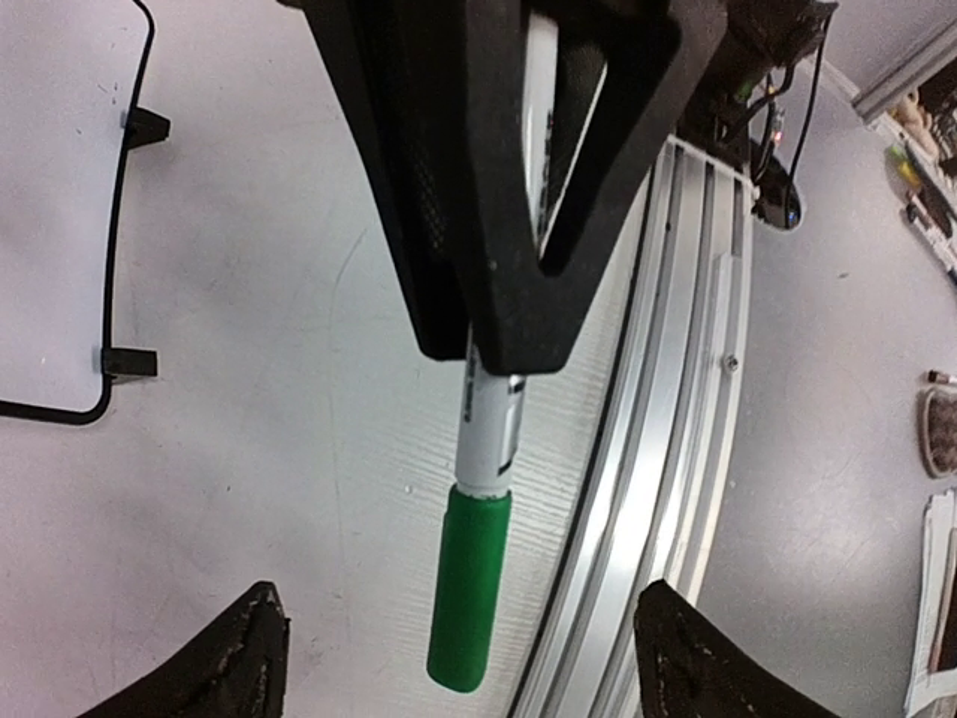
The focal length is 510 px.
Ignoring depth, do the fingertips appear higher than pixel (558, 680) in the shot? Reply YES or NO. YES.
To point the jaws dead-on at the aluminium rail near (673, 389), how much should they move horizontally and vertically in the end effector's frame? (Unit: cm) It's 12.6 cm right and 6.1 cm down in the gripper's frame.
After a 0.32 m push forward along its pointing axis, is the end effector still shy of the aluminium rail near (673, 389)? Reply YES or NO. NO
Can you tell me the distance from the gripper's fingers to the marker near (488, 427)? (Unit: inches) It measures 1.7 in.
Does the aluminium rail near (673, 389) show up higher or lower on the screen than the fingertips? In the 2D image, the aluminium rail near (673, 389) appears higher than the fingertips.
